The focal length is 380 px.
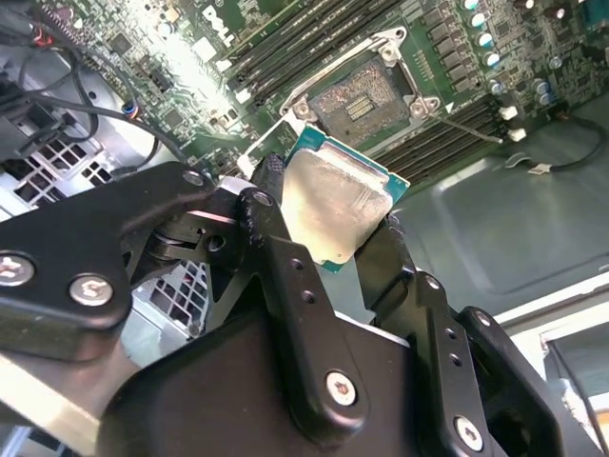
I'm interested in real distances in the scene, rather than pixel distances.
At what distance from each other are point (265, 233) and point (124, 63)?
0.238 metres

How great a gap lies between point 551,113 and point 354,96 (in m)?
0.149

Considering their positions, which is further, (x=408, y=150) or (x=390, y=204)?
(x=408, y=150)

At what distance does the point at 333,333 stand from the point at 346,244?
82 mm

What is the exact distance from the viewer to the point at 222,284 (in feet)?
0.352

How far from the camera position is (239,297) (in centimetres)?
9.3

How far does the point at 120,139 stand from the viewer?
31.3 centimetres

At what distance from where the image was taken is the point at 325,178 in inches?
5.37

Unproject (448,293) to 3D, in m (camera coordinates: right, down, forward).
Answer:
(0.090, 0.041, 0.231)

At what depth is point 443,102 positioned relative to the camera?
27.6 centimetres

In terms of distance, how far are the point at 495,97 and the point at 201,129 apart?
21.9 cm

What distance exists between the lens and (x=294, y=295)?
0.076m

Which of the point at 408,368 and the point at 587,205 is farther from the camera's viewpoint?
the point at 587,205

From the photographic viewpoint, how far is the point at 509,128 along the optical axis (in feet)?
0.895

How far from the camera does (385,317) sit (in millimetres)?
119

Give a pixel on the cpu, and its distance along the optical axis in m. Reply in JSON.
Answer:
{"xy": [340, 212], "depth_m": 0.144}

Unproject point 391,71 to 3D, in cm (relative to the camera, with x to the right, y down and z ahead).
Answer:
(6.2, -10.8, 26.3)

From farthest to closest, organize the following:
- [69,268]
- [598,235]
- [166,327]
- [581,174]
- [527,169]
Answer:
[166,327] > [527,169] > [581,174] > [598,235] > [69,268]
